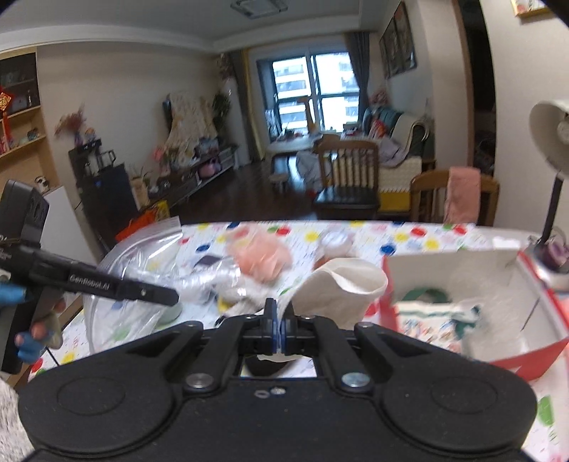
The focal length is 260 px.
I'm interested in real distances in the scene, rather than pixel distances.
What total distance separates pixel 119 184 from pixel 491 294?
2.757 meters

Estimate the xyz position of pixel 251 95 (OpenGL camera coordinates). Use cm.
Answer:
(-52.0, 277.0, -443.8)

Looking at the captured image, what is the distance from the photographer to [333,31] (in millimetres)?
3138

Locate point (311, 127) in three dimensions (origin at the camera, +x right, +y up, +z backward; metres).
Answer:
(0.567, 2.075, -4.434)

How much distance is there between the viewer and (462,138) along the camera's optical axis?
1603 mm

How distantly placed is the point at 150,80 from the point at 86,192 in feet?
6.104

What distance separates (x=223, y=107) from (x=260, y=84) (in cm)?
91.0

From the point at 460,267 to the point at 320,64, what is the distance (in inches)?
191.99

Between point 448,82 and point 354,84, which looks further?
point 354,84

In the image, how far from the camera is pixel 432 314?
1.044 feet

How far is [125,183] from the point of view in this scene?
2.269m

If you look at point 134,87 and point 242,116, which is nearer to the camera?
point 134,87

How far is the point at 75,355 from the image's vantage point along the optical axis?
0.416 metres

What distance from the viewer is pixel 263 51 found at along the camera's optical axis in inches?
158.03

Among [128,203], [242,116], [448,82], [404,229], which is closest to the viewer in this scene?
[404,229]

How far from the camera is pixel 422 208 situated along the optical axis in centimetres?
101.8

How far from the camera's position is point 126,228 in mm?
2247
